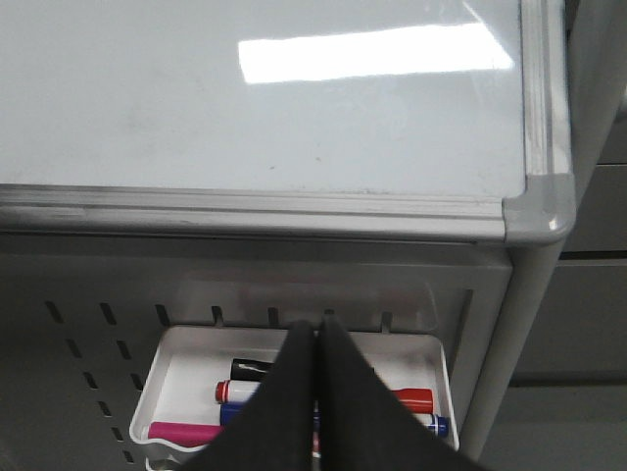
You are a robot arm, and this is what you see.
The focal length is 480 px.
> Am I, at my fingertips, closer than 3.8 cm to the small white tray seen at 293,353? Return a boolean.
true
